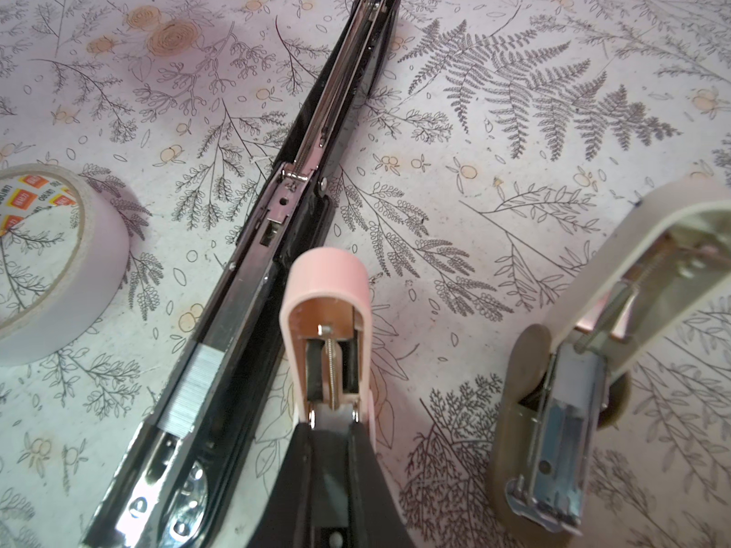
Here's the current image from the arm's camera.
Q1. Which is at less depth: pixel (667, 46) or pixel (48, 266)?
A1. pixel (48, 266)

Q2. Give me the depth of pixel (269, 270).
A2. 11.9 cm

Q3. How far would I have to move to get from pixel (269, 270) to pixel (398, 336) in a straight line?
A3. 6.2 cm

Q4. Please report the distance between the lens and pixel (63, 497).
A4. 10.9 cm

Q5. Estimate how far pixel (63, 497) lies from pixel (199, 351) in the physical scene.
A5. 8.2 cm

